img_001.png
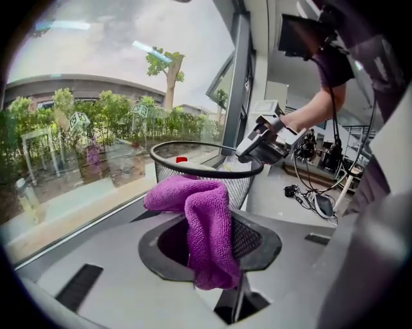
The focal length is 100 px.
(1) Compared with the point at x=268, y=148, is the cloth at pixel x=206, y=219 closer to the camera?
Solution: yes
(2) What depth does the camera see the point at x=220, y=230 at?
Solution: 8.2 centimetres
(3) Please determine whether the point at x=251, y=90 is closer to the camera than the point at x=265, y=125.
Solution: no
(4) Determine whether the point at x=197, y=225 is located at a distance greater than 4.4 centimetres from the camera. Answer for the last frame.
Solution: yes
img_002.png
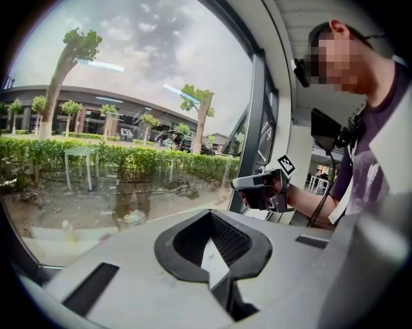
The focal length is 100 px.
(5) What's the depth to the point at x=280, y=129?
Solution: 132.8 centimetres
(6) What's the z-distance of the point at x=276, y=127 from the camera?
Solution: 137.5 centimetres
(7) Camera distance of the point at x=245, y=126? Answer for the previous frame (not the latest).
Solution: 155.1 centimetres
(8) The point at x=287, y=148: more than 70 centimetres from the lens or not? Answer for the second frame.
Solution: yes
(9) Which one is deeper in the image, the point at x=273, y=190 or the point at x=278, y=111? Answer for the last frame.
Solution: the point at x=278, y=111
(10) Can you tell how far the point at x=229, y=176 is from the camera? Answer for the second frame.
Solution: 88.3 centimetres
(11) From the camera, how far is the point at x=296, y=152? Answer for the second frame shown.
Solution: 120.6 centimetres
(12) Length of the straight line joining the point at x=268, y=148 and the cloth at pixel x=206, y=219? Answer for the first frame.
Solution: 25.3 centimetres
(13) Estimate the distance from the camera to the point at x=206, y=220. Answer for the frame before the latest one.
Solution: 8.8 centimetres
